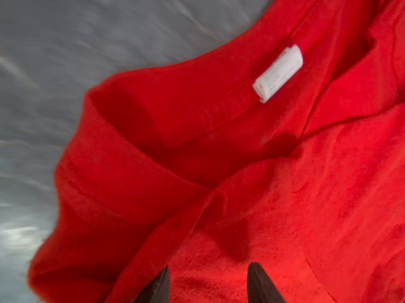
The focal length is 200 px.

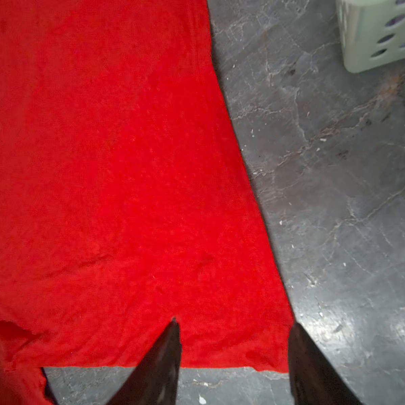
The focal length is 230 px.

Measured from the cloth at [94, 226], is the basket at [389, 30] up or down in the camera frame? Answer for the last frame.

up

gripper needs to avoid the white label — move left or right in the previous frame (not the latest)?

left

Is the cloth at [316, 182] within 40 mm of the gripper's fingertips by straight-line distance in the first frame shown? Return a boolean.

false

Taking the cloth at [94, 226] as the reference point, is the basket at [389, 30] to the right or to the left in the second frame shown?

right

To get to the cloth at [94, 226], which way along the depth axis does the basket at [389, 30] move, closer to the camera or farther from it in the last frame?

farther

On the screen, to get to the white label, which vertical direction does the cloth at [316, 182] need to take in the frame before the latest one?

up

